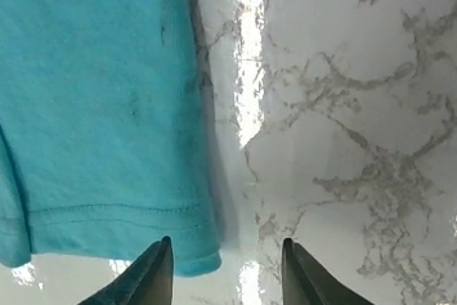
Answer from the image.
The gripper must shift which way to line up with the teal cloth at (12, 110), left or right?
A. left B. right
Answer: A
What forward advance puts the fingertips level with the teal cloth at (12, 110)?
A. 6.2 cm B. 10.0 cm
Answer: A
